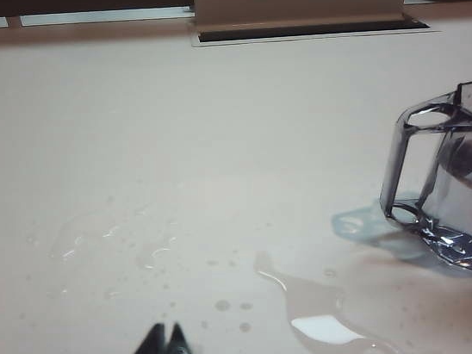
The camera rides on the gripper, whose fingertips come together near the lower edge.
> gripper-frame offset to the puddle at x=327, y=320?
right by 79 millimetres, then down by 101 millimetres, then forward by 97 millimetres
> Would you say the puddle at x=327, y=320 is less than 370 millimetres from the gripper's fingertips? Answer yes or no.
yes
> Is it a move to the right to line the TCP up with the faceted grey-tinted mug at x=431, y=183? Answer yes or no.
yes
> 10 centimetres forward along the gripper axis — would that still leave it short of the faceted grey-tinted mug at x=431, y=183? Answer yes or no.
yes
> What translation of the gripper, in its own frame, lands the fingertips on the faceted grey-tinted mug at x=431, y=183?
right by 152 millimetres, then down by 43 millimetres, then forward by 156 millimetres
